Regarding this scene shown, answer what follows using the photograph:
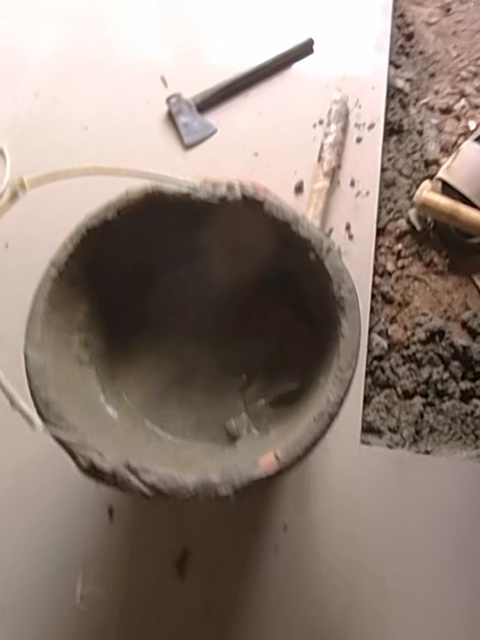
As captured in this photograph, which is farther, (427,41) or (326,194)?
(427,41)

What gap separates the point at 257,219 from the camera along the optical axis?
537 millimetres

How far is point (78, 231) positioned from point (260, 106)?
1.219ft

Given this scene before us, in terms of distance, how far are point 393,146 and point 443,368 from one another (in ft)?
1.085

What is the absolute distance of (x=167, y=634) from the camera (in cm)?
56.3

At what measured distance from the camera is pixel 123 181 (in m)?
0.679

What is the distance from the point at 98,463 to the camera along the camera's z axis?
407 millimetres

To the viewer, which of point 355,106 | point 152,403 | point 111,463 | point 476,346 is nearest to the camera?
point 111,463

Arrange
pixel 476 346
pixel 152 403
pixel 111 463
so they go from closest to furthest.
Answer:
pixel 111 463 < pixel 152 403 < pixel 476 346

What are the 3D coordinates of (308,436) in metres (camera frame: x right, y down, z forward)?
(0.059, 0.078, 0.400)

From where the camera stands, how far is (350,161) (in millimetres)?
627

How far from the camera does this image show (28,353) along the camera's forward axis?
44.9 cm

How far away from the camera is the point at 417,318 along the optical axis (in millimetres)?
614

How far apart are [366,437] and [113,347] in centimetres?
30.0

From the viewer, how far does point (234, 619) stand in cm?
57.0

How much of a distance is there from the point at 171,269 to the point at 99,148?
286 millimetres

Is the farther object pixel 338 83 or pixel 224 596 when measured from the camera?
pixel 338 83

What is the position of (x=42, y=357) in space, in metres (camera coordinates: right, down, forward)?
(-0.160, 0.016, 0.453)

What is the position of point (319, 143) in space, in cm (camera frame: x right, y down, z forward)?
(12.4, -27.1, 65.0)

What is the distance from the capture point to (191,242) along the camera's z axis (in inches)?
21.45

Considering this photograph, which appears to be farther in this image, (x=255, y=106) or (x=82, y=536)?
(x=255, y=106)

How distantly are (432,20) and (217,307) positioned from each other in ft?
2.165

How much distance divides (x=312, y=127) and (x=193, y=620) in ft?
1.911
